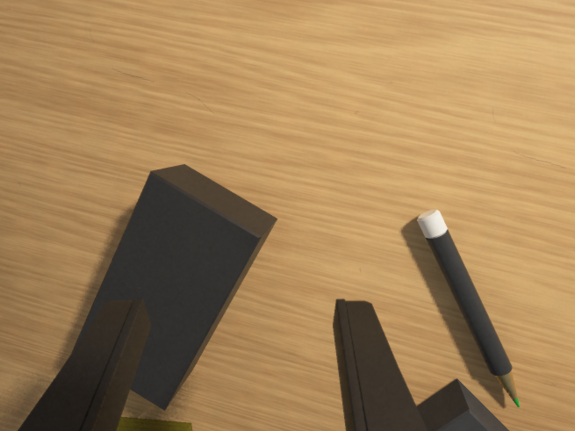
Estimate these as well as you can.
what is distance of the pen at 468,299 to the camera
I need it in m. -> 0.166 m
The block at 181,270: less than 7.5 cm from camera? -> no
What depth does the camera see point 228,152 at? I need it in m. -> 0.182 m
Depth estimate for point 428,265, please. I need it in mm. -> 176 mm
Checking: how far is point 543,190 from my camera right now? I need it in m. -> 0.160 m
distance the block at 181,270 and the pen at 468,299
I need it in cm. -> 12.5 cm
